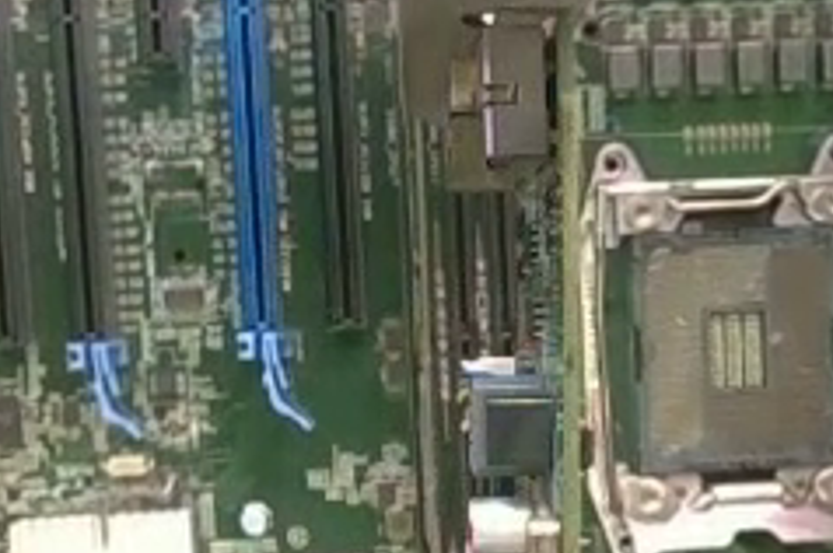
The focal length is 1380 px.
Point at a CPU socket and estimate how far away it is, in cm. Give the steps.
Pixel: (736, 288)
Edges: (730, 181), (746, 531)
Size in pixels = √((746 − 730)² + (531 − 181)²) = 350 px
Physical size ≈ 8.5 cm
Distance from the camera = focal length × physical size ÷ size in pixels = 1380 × 8.5 ÷ 350 = 33.5 cm
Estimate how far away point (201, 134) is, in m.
0.33
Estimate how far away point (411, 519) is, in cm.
34.3
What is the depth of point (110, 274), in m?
0.33
